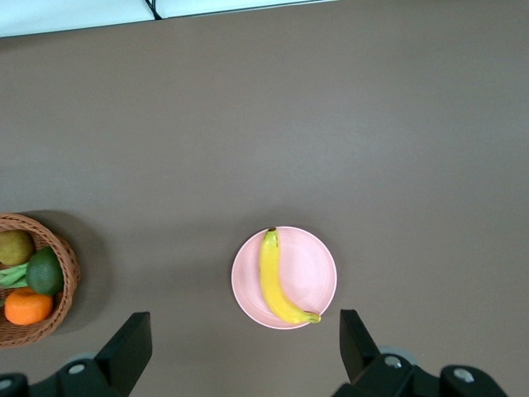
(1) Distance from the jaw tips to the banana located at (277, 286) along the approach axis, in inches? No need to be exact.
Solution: 17 inches.
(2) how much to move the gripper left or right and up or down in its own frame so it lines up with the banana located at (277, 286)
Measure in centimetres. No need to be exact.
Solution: Right: 3 centimetres and down: 15 centimetres.
